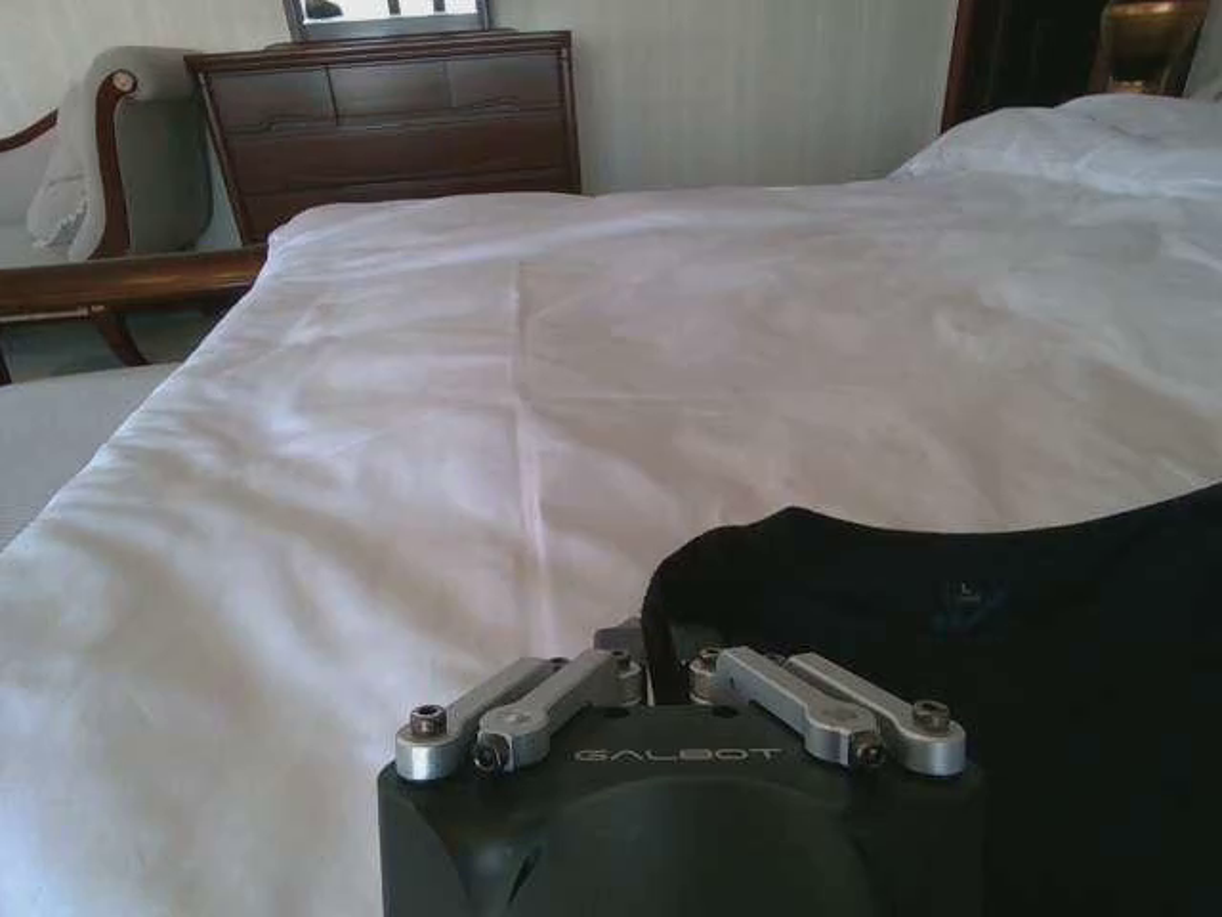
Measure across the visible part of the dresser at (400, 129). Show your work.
Actual span ≈ 112.9 cm
Opposite edges: (218, 150), (573, 110)
Span in the image = √((573 − 218)² + (150 − 110)²) = 357 px
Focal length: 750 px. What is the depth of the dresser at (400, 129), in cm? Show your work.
Distance from the camera = focal length × actual span / span in the image = 750 × 112.9 / 357 = 237.2 cm
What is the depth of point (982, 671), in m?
0.259
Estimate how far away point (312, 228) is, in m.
1.054
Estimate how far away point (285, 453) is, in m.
0.476
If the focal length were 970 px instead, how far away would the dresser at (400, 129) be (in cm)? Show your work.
Distance from the camera = focal length × actual span / span in the image = 970 × 112.9 / 357 = 306.8 cm
